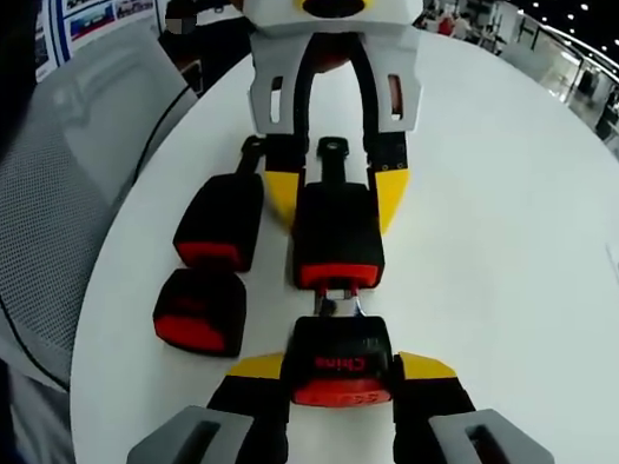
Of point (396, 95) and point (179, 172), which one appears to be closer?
point (396, 95)

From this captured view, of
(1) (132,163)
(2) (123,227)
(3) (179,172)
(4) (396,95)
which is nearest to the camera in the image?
(4) (396,95)

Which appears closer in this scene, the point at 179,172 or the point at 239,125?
the point at 179,172

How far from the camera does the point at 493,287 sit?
0.477 feet

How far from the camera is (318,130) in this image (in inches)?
10.32

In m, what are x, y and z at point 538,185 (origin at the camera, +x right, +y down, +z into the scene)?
(0.281, -0.060, 0.210)

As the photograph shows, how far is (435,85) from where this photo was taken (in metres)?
0.368

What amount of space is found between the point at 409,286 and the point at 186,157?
0.842 ft

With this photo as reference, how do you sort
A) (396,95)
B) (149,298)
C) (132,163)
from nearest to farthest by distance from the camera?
1. (396,95)
2. (149,298)
3. (132,163)

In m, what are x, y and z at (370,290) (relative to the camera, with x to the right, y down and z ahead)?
(0.039, 0.037, 0.153)

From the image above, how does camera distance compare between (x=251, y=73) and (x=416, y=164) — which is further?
(x=251, y=73)

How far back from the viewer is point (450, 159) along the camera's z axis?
0.230 meters

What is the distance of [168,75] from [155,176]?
0.211 metres

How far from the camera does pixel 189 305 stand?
12.1 cm

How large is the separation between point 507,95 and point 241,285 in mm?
676

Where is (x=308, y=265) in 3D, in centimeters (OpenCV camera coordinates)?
(-0.1, 1.8, 13.7)

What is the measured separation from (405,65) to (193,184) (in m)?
0.204

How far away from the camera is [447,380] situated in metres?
0.071

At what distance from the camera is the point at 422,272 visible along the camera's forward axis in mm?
158

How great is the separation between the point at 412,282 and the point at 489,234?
9.2 cm

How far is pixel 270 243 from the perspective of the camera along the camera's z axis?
0.178 m

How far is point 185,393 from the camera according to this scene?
117 millimetres

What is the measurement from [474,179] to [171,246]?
288 millimetres
